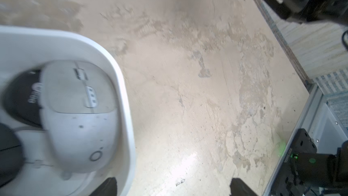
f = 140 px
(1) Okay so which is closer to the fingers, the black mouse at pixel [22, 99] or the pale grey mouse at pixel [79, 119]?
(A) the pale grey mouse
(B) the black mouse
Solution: (A) the pale grey mouse
